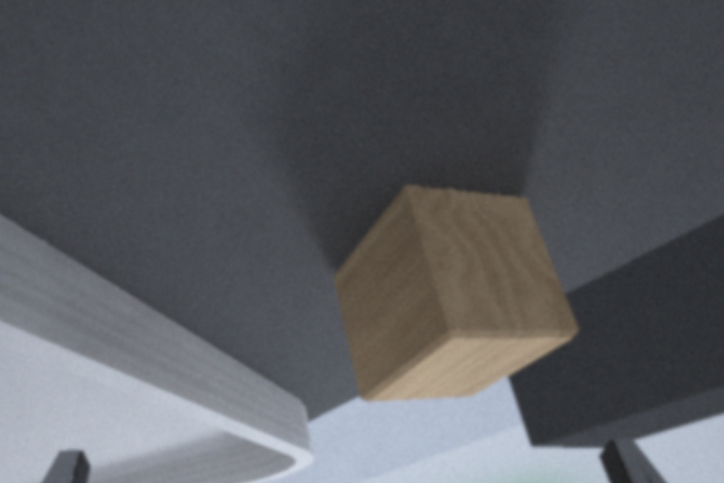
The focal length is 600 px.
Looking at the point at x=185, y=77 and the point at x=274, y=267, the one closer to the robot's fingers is the point at x=274, y=267.
